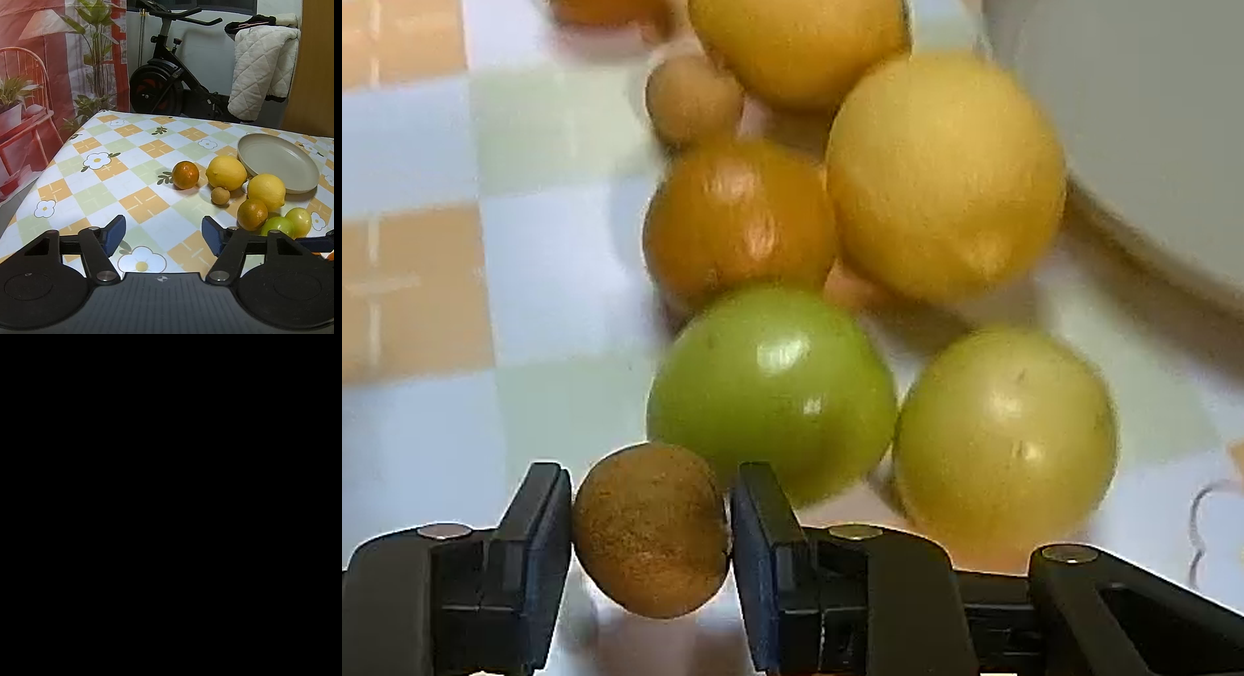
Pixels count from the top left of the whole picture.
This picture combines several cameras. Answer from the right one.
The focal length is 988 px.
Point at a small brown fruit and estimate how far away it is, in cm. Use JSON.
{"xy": [654, 529], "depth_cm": 13.2}
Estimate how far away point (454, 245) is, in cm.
25.6
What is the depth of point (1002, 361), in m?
0.180
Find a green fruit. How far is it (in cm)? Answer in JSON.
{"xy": [772, 394], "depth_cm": 17.9}
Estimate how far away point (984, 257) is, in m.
0.204
